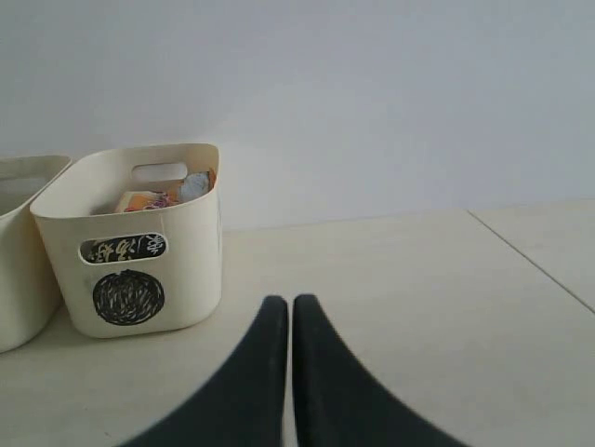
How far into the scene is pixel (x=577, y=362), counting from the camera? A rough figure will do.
417 mm from the camera.
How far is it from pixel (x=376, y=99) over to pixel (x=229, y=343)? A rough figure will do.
It's about 383 mm.
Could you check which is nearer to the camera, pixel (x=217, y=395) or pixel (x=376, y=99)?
Pixel (x=217, y=395) is in front.
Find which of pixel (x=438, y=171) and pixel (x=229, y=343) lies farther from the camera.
It would be pixel (x=438, y=171).
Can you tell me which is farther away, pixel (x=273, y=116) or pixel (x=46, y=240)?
That would be pixel (x=273, y=116).
